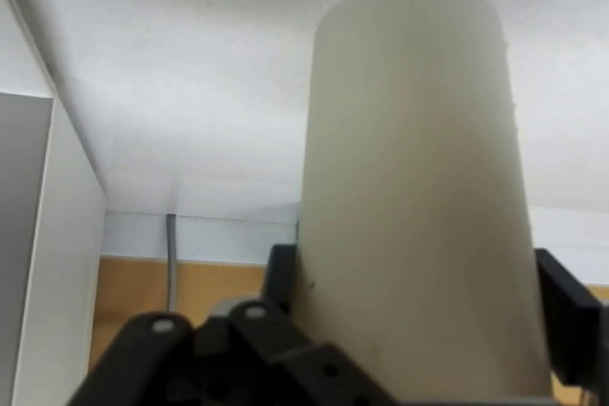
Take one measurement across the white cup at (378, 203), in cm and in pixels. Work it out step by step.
Real size ≈ 6.1 cm
Edges: (301, 214), (523, 184)
Apparent size = sqrt((523 - 301)^2 + (214 - 184)^2) = 224 px
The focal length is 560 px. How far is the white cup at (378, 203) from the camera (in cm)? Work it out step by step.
Distance = focal length * real size / apparent size = 560 * 6.1 / 224 = 15.2 cm
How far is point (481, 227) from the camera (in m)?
0.138
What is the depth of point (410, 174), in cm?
14.2
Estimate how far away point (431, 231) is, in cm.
13.6
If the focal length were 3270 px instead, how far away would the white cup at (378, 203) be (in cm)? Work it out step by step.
Distance = focal length * real size / apparent size = 3270 * 6.1 / 224 = 89.0 cm
